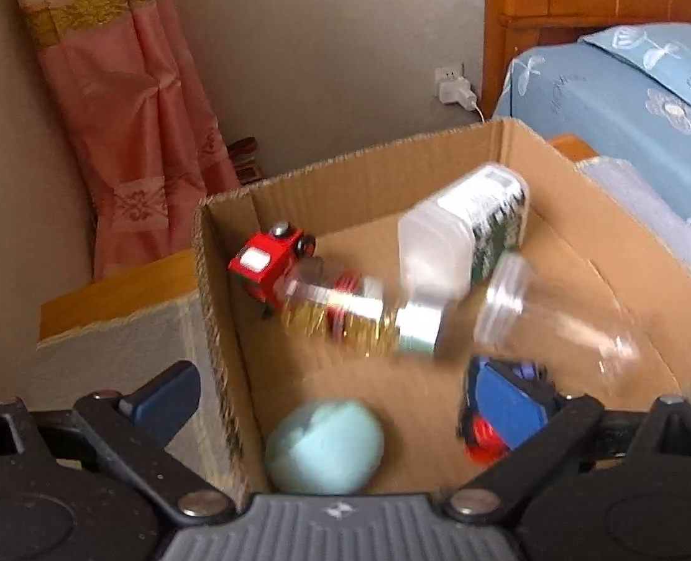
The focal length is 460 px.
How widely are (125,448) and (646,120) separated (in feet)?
2.93

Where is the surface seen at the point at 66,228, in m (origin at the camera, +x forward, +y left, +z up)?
(0.585, 0.406, 0.071)

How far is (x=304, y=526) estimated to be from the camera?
5.4cm

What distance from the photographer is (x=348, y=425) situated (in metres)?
0.21

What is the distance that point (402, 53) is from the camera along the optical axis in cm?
102.6

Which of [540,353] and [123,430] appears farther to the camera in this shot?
[540,353]

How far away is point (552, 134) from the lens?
852 mm

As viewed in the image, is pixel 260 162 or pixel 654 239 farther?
pixel 260 162

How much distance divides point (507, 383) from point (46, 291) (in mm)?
536

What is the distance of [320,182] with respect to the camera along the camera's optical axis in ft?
1.05

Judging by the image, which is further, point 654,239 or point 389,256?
point 389,256

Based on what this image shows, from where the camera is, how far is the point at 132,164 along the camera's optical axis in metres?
0.65

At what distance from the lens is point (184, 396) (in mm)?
130

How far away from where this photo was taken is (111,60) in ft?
1.76

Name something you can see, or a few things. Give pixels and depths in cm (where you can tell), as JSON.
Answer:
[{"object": "clear plastic bottle", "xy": [550, 319]}, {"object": "open cardboard box", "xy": [356, 169], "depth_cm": 32.2}, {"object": "blue toy car", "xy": [506, 409], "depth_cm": 12.1}, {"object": "red toy train", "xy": [270, 259], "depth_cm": 26.3}, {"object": "silver lid", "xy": [420, 327], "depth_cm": 23.9}, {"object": "green label", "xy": [475, 221], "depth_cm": 25.3}]

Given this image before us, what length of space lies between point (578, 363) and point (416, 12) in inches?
39.09

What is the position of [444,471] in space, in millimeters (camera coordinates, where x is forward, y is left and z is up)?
(219, -50, -98)

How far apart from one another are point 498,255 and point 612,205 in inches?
3.24
